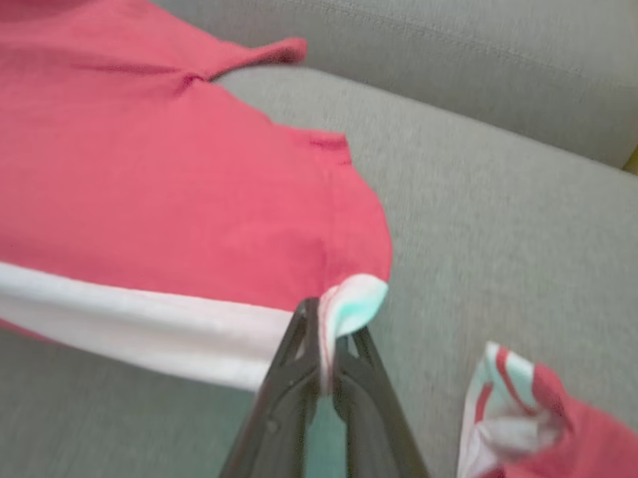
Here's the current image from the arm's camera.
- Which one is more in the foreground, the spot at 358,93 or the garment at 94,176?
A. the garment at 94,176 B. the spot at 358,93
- A. the garment at 94,176
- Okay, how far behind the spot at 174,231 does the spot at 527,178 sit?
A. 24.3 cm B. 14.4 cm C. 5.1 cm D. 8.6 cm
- D. 8.6 cm
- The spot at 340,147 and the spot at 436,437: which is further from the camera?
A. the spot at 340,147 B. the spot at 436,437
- A. the spot at 340,147
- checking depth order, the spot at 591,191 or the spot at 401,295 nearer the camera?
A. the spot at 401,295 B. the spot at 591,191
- A. the spot at 401,295
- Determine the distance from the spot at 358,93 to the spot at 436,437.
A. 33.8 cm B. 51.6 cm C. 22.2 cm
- C. 22.2 cm
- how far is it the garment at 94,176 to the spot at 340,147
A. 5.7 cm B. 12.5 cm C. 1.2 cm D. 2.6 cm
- B. 12.5 cm
